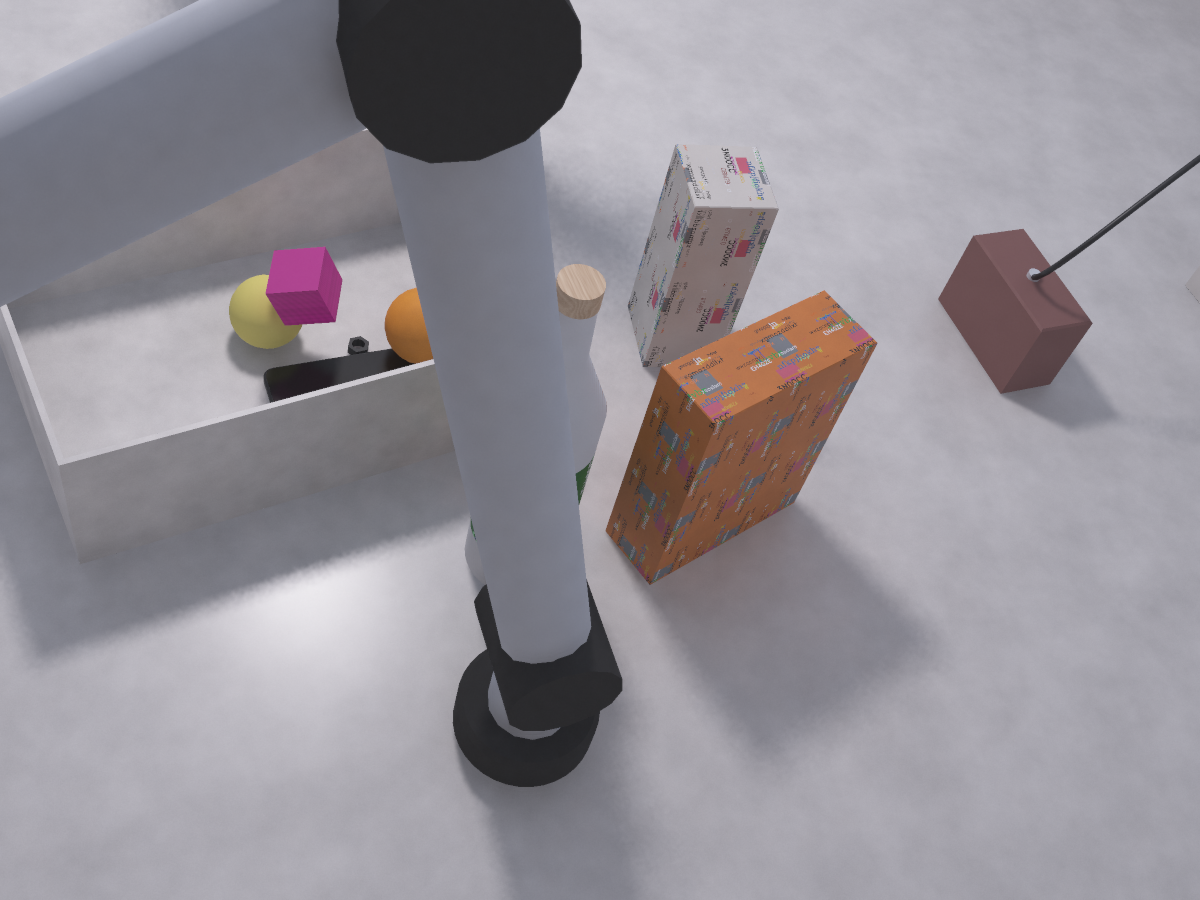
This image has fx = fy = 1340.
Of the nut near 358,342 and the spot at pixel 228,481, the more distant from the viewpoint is the nut near 358,342.
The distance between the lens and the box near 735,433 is ninety-two centimetres.
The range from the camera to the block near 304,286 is one hundred three centimetres.
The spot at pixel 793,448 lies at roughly one hundred two centimetres from the camera.
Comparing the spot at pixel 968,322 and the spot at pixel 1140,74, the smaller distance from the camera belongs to the spot at pixel 968,322.
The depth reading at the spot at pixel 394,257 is one hundred twenty centimetres.
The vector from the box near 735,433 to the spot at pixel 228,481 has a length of thirty-seven centimetres.
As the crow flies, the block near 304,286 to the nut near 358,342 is eleven centimetres.
